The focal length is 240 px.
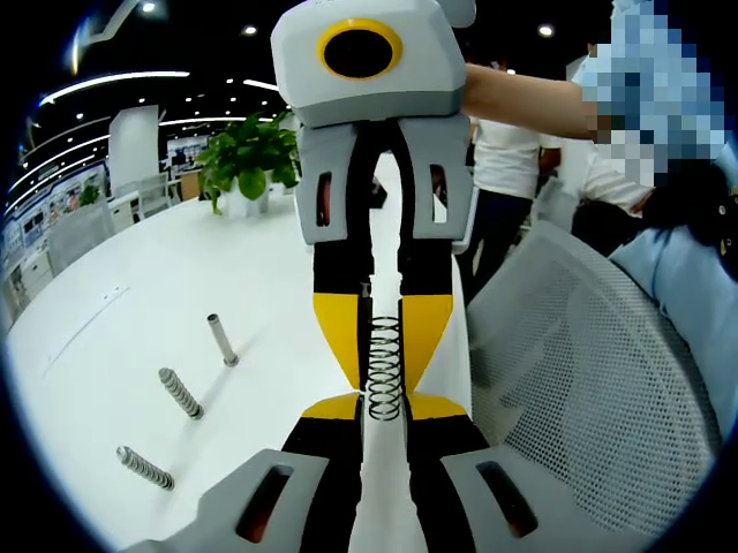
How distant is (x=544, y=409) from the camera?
0.149 m

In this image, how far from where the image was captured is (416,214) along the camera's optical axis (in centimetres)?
9.7

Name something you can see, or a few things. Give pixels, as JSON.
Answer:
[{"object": "spring", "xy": [383, 361]}]

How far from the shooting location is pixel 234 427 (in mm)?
149

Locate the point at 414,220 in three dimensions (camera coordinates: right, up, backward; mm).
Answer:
(14, 24, -97)

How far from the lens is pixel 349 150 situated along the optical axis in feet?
0.331

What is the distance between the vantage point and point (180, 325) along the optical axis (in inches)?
9.28

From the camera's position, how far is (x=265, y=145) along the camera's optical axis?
0.503 metres

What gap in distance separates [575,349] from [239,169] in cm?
72.3

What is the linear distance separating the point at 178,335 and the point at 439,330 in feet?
1.004

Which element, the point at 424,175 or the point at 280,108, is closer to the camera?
the point at 424,175

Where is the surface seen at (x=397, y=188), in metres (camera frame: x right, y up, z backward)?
(0.084, 0.440, -1.127)

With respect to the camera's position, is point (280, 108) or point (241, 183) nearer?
point (241, 183)

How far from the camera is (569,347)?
16.0cm

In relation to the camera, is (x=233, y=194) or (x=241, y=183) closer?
(x=241, y=183)

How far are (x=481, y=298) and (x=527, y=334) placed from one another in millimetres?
106

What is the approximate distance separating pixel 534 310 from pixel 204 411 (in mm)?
336

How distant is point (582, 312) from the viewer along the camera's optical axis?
163mm
